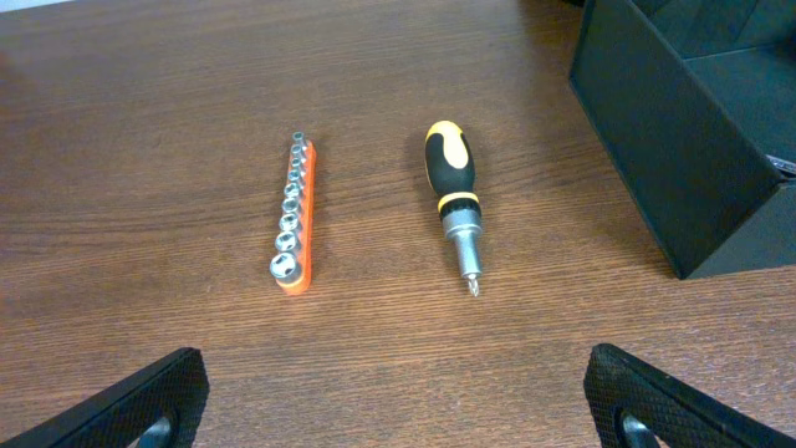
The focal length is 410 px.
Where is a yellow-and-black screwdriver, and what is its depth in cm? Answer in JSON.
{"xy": [449, 157], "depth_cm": 24.7}
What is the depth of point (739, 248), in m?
0.187
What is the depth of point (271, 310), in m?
0.236
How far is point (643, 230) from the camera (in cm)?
23.5
